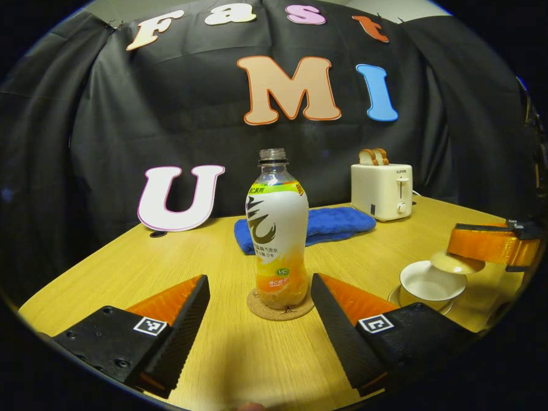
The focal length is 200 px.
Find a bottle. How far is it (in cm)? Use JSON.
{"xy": [277, 203], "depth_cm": 15.7}
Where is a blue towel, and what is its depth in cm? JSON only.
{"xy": [337, 223], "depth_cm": 36.8}
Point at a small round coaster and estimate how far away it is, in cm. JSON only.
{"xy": [297, 311], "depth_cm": 18.2}
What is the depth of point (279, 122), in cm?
60.9
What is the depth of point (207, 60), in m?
0.55
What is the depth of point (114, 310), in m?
0.06
